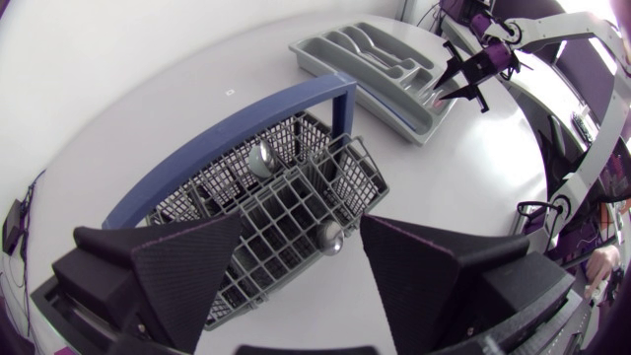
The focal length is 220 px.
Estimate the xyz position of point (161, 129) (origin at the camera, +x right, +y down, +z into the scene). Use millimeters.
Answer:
(-309, -66, 402)

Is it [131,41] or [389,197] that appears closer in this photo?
[389,197]

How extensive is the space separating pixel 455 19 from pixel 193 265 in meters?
1.410

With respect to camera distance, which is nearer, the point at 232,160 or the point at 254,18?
the point at 232,160

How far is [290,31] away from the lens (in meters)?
0.622

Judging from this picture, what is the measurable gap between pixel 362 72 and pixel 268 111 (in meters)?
0.394

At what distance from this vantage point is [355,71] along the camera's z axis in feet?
1.529

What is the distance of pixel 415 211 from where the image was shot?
31.5cm

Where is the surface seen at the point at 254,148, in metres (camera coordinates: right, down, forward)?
(-0.047, -0.011, 0.199)

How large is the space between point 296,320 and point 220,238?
0.231 m

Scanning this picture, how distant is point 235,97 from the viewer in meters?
0.448

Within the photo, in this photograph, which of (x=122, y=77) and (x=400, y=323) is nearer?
(x=400, y=323)

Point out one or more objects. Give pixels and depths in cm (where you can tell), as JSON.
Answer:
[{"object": "spoon", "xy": [330, 235], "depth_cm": 16.2}, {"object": "basket", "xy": [287, 209]}]

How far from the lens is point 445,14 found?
907 millimetres

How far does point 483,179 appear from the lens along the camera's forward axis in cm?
34.3

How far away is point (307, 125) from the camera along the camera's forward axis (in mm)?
263

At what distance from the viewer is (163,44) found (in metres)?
0.481

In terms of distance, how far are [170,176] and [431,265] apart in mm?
120
